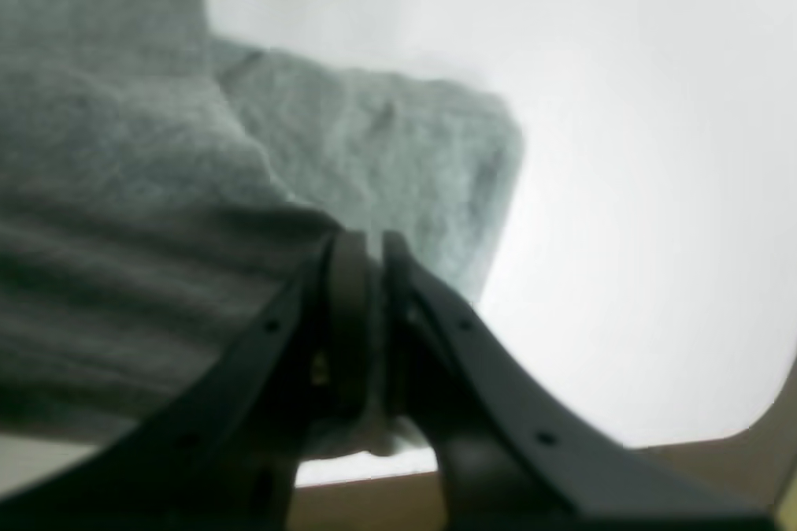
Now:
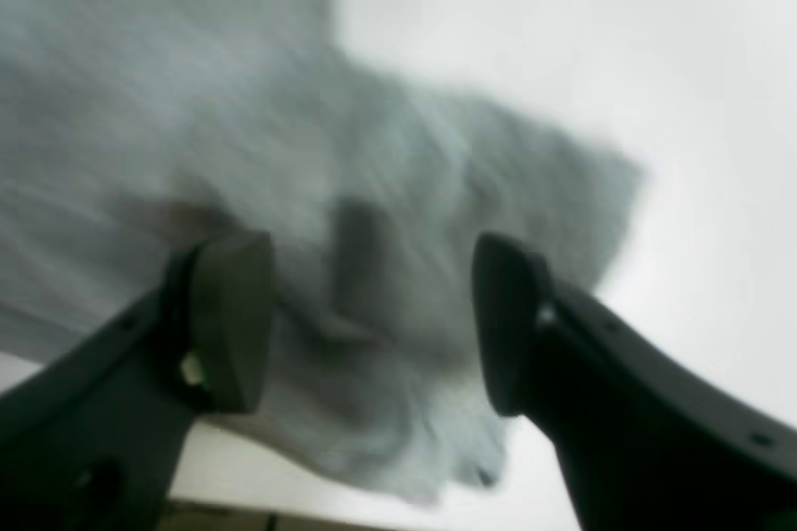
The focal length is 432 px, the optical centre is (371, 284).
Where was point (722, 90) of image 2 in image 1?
[551, 68]
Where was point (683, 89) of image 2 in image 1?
[519, 67]
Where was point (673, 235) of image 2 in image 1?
[513, 206]
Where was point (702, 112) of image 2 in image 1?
[534, 89]
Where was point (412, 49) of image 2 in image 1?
[244, 22]
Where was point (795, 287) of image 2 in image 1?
[607, 242]
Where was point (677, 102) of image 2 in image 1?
[513, 79]
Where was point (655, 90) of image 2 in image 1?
[494, 69]
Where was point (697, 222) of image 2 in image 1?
[532, 192]
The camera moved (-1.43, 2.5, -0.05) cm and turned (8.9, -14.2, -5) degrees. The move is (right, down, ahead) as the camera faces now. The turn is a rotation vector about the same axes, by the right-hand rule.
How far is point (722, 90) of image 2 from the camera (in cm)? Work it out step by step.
Same point in image 1: (551, 68)
Lens distortion: small
With the camera's turn undone = (551, 68) rotated by (-8.9, 14.2, 5) degrees = (695, 143)
Parallax in y = 143 − 90 = 53 px
Pixels from centre = 143 − 284 = -141 px
Depth = (focal length × move down − pixels from centre × move ahead) / parallax = (432 × 2.5 − (-141) × (-0.05)) / 53 = (1080 − 7.05) / 53 = 1072.95 / 53 = 20.2 cm
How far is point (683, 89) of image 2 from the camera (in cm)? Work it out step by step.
Same point in image 1: (519, 67)
Lens distortion: small
With the camera's turn undone = (519, 67) rotated by (-8.9, 14.2, 5) degrees = (655, 143)
Parallax in y = 143 − 89 = 54 px
Pixels from centre = 143 − 284 = -141 px
Depth = (focal length × move down − pixels from centre × move ahead) / parallax = (432 × 2.5 − (-141) × (-0.05)) / 54 = (1080 − 7.05) / 54 = 1072.95 / 54 = 19.9 cm
